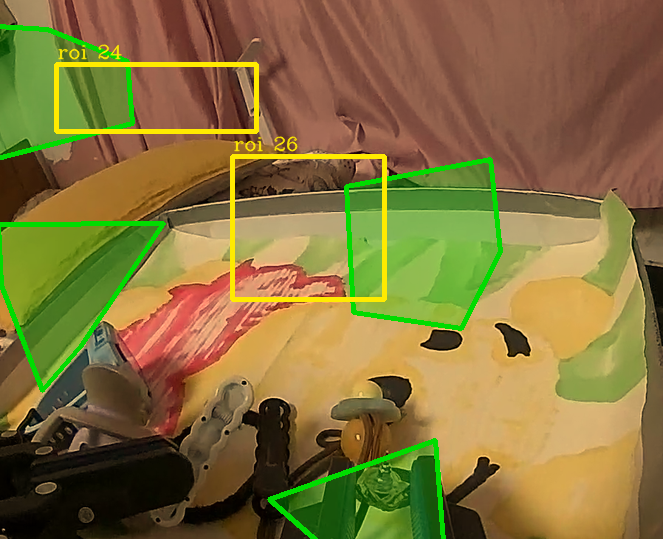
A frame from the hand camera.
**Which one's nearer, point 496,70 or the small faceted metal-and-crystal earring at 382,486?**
the small faceted metal-and-crystal earring at 382,486

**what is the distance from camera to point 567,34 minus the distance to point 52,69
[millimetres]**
-927 mm

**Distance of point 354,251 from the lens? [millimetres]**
293 mm

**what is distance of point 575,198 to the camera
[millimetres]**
231 mm

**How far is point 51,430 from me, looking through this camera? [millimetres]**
155 mm

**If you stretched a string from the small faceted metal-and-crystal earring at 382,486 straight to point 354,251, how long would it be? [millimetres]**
191 mm

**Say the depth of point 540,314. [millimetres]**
198 mm

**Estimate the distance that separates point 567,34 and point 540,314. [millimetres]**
992 mm

